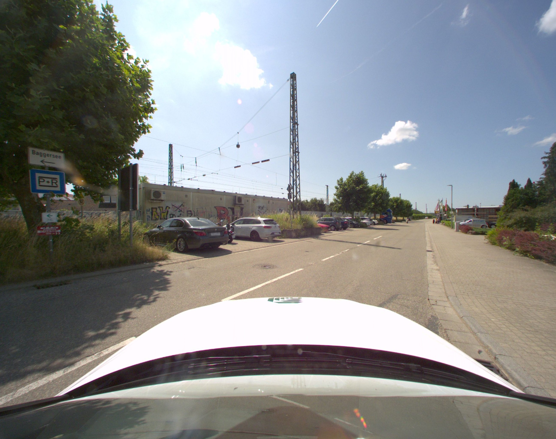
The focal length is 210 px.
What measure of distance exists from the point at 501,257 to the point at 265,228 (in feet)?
33.7

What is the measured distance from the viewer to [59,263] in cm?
522

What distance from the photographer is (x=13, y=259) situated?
4738 millimetres

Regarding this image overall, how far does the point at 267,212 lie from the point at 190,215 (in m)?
8.59

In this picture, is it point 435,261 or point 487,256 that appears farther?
point 487,256

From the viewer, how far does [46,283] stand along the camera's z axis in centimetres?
463

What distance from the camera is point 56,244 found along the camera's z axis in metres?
6.37

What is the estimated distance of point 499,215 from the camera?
20.3 metres

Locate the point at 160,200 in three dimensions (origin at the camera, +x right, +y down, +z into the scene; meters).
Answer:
(-7.75, -1.14, 13.32)

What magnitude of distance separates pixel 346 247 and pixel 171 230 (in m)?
8.19

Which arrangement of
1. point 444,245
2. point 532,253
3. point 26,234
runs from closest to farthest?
point 26,234, point 532,253, point 444,245

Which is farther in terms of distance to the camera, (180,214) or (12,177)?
(180,214)

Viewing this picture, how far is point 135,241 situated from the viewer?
23.3 ft

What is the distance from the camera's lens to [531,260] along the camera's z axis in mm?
7647

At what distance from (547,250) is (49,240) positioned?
15524mm

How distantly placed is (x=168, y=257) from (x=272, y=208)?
15.8 metres

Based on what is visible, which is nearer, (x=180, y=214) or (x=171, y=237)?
(x=171, y=237)

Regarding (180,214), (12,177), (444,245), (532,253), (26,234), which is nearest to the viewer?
(12,177)

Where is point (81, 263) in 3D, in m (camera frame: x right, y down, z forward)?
(-5.29, 1.18, 5.49)

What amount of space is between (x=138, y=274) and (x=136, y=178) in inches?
128

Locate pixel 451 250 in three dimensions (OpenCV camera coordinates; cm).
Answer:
(805, 151, 989)

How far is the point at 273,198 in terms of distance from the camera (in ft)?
75.2

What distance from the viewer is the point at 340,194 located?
3268 cm
